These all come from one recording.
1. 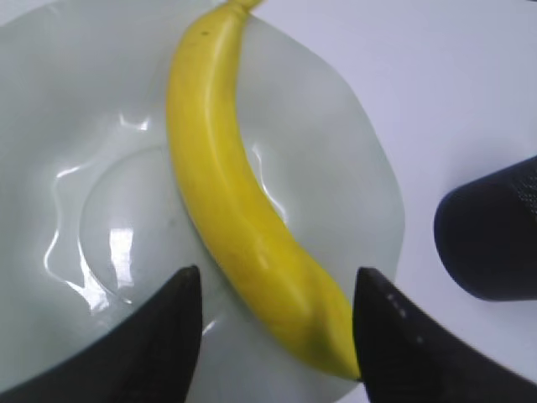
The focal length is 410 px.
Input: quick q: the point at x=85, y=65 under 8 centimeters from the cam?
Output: no
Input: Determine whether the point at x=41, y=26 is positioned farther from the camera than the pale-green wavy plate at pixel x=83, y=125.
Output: no
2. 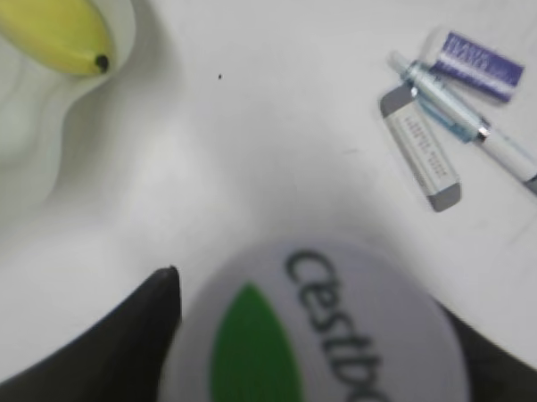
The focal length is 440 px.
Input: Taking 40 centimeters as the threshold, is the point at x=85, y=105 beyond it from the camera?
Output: no
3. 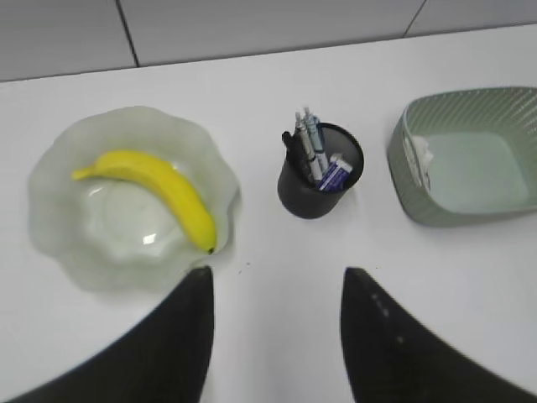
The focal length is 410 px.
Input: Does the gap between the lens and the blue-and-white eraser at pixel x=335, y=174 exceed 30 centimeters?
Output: yes
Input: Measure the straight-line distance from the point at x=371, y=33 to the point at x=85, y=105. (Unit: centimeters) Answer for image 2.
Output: 14.7
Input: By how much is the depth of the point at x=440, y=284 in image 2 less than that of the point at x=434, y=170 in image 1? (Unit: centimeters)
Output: 5.5
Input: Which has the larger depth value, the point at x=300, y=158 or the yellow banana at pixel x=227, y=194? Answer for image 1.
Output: point at x=300, y=158
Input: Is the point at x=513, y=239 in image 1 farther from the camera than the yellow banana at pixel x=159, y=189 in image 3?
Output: no
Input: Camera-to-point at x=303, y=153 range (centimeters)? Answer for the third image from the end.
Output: 22.1
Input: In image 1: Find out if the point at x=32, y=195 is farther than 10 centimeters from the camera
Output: yes
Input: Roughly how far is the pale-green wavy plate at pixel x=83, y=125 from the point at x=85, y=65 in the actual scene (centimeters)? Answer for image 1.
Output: 3.1
